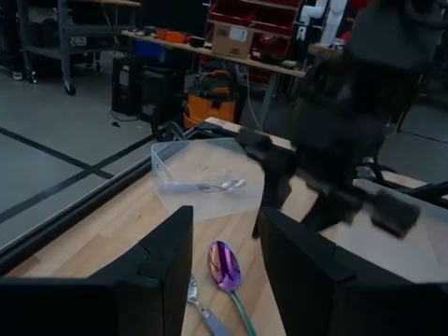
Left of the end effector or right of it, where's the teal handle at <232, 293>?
Right

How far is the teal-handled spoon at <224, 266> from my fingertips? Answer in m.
0.29 m

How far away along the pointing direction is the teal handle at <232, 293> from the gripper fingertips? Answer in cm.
20 cm

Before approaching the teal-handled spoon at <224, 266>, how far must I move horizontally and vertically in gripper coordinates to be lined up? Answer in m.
Right: 0.01 m, down: 0.19 m

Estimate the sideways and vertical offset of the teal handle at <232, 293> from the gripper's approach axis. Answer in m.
Right: 0.02 m, down: 0.21 m

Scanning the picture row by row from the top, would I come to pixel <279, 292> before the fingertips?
No

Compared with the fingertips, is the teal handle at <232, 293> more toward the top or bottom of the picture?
Bottom

